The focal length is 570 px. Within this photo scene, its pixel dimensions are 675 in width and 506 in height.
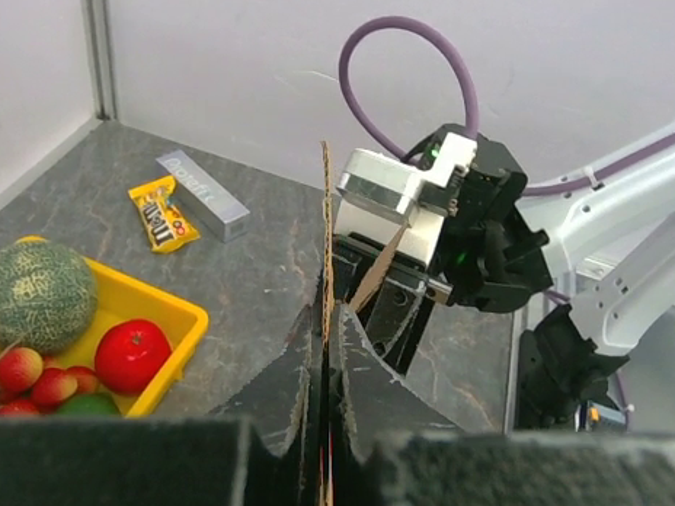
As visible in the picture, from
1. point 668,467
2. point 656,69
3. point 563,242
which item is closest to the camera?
point 668,467

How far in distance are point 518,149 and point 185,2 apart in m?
0.527

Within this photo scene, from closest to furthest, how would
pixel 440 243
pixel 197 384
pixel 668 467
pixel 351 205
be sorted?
pixel 668 467 → pixel 351 205 → pixel 440 243 → pixel 197 384

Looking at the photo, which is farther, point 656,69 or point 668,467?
point 656,69

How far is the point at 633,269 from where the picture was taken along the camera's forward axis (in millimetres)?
542

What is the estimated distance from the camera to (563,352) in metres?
0.605

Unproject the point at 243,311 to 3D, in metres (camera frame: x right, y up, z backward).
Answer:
(-0.117, -0.073, -0.714)

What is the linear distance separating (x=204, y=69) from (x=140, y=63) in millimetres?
113

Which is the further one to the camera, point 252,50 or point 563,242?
point 252,50

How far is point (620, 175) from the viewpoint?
0.429 m

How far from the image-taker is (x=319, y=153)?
3.010 feet

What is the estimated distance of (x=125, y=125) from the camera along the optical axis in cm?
93.5

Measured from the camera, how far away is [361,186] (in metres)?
0.294

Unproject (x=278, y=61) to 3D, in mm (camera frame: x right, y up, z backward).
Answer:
(-87, 283, -835)

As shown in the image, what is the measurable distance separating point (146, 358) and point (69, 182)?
0.377m

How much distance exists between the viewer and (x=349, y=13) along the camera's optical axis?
0.759 m

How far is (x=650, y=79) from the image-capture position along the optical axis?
711 mm

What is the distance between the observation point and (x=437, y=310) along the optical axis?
0.774 meters

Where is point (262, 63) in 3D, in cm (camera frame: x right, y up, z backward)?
(-11.2, 28.4, -84.4)

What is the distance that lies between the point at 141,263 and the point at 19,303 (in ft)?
0.677

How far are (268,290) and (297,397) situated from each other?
66.7 cm

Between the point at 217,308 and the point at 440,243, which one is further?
the point at 217,308

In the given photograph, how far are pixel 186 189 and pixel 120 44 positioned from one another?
0.291m
